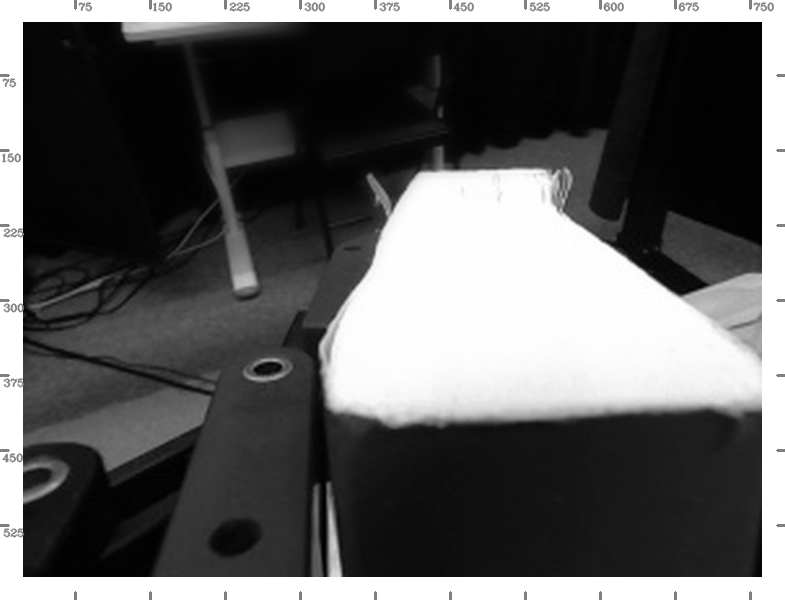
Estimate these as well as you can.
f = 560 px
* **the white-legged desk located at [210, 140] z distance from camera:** 1.71 m
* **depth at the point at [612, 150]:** 1.38 m
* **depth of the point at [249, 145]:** 1.78 m
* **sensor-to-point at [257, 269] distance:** 1.77 m
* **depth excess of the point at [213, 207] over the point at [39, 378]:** 0.54 m
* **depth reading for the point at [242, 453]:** 0.07 m
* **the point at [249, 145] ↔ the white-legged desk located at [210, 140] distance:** 0.12 m
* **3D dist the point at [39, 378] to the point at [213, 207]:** 0.79 m
